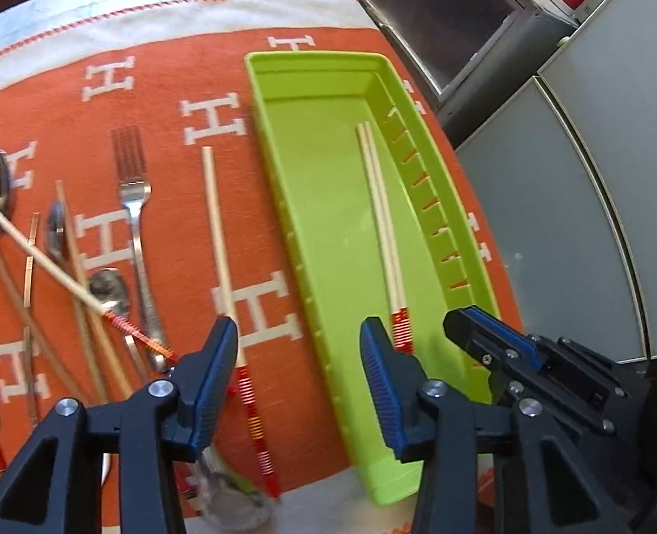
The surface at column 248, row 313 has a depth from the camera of 0.202 m.
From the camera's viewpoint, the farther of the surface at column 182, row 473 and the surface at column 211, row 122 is the surface at column 211, row 122.
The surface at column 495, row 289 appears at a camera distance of 0.266 m.
